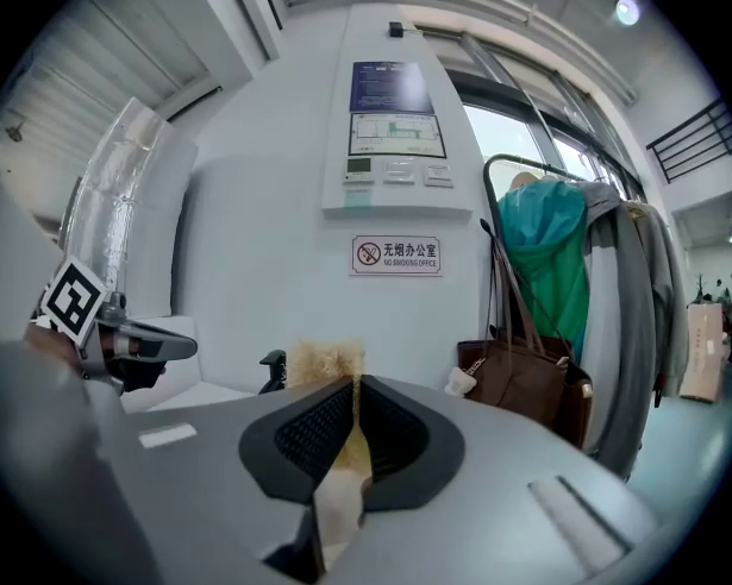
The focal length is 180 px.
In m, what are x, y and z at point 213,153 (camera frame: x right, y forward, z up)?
(-0.658, 0.512, 0.604)

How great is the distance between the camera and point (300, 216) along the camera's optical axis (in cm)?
49.4

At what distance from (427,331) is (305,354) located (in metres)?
0.410

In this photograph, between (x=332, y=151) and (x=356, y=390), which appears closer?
(x=356, y=390)

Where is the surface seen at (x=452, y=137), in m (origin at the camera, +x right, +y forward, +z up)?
(0.288, 0.446, 0.504)

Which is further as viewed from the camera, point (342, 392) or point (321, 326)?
point (321, 326)

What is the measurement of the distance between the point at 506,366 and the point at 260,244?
0.688 meters

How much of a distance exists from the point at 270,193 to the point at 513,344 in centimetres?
78.5

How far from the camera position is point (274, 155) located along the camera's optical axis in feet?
1.645

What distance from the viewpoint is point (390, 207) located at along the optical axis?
0.450 m

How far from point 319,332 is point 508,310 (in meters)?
0.488

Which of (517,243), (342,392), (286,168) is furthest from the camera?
(286,168)

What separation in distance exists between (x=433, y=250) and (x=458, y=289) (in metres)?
0.128

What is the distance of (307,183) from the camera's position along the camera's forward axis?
0.496 m

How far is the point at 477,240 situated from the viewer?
441mm

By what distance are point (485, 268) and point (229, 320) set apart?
2.532ft

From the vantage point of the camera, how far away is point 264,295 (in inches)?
19.22

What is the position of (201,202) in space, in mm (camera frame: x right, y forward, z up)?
(-634, 500, 348)

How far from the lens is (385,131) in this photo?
0.453 metres

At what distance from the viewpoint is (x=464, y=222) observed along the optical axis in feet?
1.508

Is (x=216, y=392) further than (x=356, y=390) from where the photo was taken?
Yes

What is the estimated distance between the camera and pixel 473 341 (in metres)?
0.432

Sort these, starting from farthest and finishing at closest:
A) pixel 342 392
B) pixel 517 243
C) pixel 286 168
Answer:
pixel 286 168 → pixel 517 243 → pixel 342 392
